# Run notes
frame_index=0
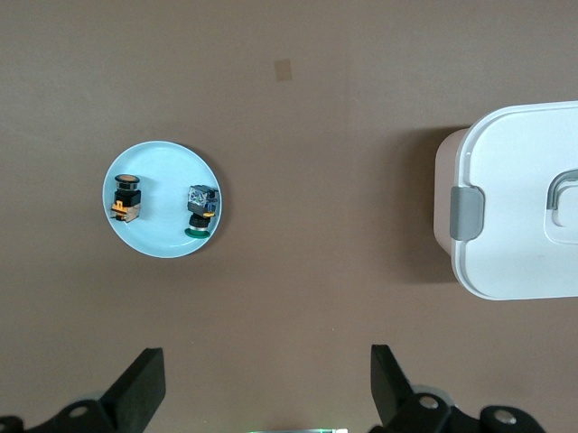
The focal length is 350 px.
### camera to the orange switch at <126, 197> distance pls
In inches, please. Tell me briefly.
Looks like 20.6 inches.

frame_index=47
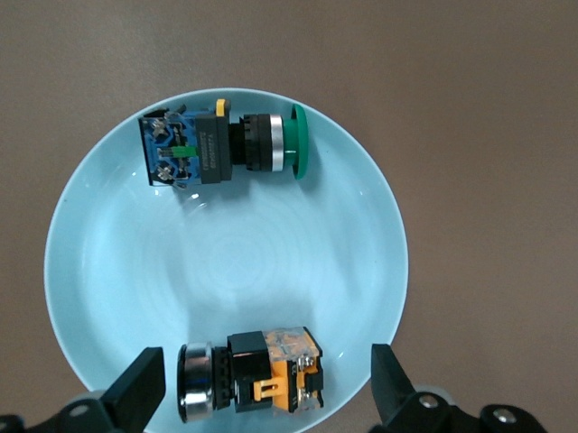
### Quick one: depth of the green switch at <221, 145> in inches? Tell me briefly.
6.6 inches, roughly.

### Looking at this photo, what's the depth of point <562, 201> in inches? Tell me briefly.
Approximately 8.4 inches.

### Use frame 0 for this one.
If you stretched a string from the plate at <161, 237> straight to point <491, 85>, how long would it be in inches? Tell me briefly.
The distance is about 22.2 inches.

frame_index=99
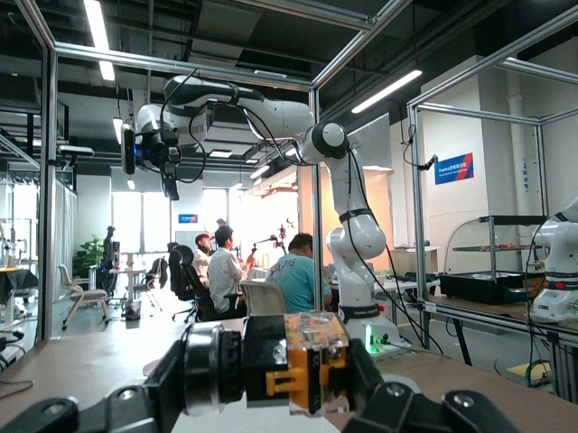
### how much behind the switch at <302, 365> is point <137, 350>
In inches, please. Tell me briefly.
41.0 inches more distance.

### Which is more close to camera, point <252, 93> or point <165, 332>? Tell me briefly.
That would be point <252, 93>.

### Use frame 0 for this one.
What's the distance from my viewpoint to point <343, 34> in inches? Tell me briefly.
I'd say 19.8 inches.

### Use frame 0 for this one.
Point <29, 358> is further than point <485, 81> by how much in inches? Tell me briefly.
4.2 inches, approximately.

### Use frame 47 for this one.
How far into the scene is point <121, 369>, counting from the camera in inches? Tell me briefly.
I'd estimate 7.3 inches.

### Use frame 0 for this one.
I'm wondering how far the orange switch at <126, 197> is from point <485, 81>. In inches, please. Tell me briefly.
Roughly 22.2 inches.

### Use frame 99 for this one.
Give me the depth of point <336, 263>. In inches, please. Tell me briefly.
Depth: 43.3 inches.

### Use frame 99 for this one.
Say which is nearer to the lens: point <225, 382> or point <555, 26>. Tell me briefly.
That's point <225, 382>.

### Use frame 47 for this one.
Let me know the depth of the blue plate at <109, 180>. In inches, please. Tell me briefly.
Its depth is about 7.4 inches.

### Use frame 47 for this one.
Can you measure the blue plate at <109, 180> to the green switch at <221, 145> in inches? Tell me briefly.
That's roughly 2.7 inches.

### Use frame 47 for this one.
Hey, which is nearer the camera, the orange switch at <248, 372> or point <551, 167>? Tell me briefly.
Going with the orange switch at <248, 372>.

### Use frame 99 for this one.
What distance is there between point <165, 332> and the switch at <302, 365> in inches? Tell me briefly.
The distance is about 57.0 inches.

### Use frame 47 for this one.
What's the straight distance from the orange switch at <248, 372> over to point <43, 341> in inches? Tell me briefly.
Somewhere around 4.7 inches.

